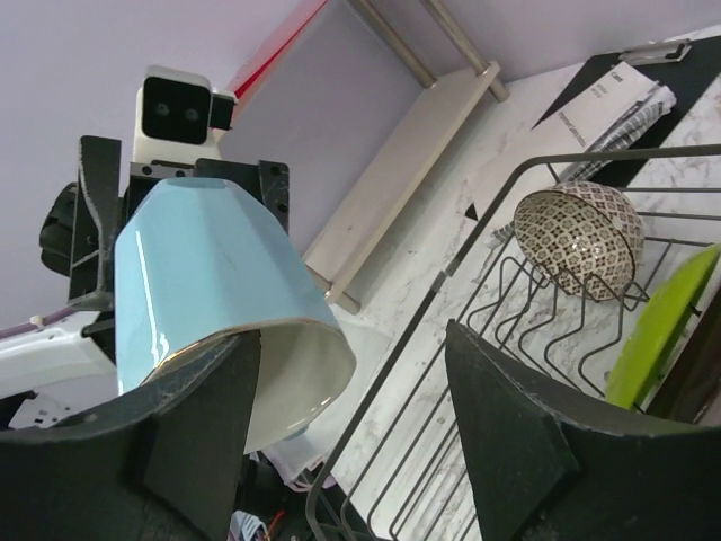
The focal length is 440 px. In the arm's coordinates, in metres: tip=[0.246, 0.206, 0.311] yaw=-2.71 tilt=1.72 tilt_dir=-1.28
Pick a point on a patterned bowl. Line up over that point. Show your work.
Patterned bowl: at (579, 230)
Spot straight below the gripper: (352, 333)
Offset right in the image ≈ 0.073 m
Offset up in the image ≈ 0.227 m
Image right, in the arm's axes = (cos(yaw), sin(yaw)) = (cos(-2.71), sin(-2.71)) = (-0.908, -0.418)
Image up, in the arm's axes = (-sin(yaw), cos(yaw)) = (0.418, -0.908)
Move = offset right · image right + offset up · image up = 0.073 · (-0.908, -0.418) + 0.227 · (0.418, -0.908) = (0.029, -0.237) m
Goal = tip + move = (0.246, 0.206) + (0.029, -0.237) = (0.275, -0.031) m
Distance to move = √(0.029² + (-0.237)²) = 0.239 m
Lined up before the move (within 0.02 m)? 0.239 ≥ 0.02, so no
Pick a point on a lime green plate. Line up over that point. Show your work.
Lime green plate: at (634, 374)
Spot straight below the gripper: (352, 333)
Offset right in the image ≈ 0.053 m
Offset up in the image ≈ 0.050 m (measured in the arm's xy plane; from this camera angle, the point appears below the landing spot)
Image right, in the arm's axes = (cos(yaw), sin(yaw)) = (cos(-2.71), sin(-2.71)) = (-0.908, -0.418)
Image up, in the arm's axes = (-sin(yaw), cos(yaw)) = (0.418, -0.908)
Move = offset right · image right + offset up · image up = 0.053 · (-0.908, -0.418) + 0.050 · (0.418, -0.908) = (-0.027, -0.068) m
Goal = tip + move = (0.246, 0.206) + (-0.027, -0.068) = (0.219, 0.138) m
Distance to move = √((-0.027)² + (-0.068)²) = 0.073 m
Lined up before the move (within 0.02 m)? 0.073 ≥ 0.02, so no
